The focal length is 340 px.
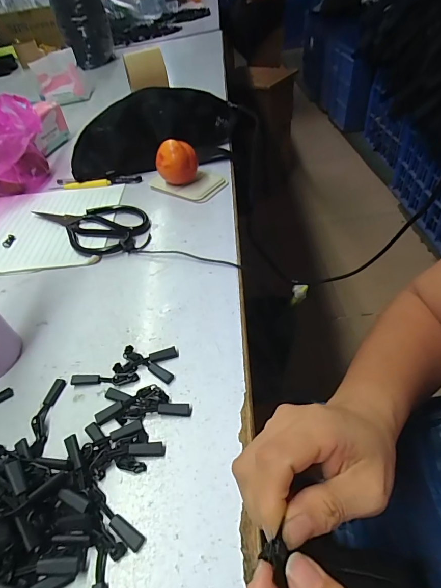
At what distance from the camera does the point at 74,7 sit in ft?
3.333

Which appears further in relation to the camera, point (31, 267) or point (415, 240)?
point (415, 240)

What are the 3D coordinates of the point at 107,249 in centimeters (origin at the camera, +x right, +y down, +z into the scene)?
(-13.4, -5.3, 39.9)

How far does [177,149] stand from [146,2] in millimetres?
1807

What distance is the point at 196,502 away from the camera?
218 millimetres

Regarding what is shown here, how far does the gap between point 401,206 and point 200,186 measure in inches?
61.60

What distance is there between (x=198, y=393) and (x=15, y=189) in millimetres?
473

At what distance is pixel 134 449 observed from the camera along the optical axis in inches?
9.36

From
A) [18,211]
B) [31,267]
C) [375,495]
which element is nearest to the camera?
[375,495]

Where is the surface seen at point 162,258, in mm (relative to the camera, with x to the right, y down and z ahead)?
(-66, -41, 388)

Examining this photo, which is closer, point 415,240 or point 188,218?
point 188,218

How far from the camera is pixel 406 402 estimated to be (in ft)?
0.809

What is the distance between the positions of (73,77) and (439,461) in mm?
1036

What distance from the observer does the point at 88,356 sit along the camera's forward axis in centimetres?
30.6

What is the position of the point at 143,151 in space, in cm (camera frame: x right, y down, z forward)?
(-12.1, -22.3, 53.4)

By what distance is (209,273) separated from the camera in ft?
1.204

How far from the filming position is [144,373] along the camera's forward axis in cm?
28.7

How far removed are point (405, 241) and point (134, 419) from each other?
5.251ft

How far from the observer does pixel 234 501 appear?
0.709 feet

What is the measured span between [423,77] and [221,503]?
56.47 inches

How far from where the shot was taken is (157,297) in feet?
1.152

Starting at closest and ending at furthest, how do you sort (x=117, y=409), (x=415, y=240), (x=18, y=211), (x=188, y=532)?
1. (x=188, y=532)
2. (x=117, y=409)
3. (x=18, y=211)
4. (x=415, y=240)

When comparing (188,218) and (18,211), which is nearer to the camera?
(188,218)
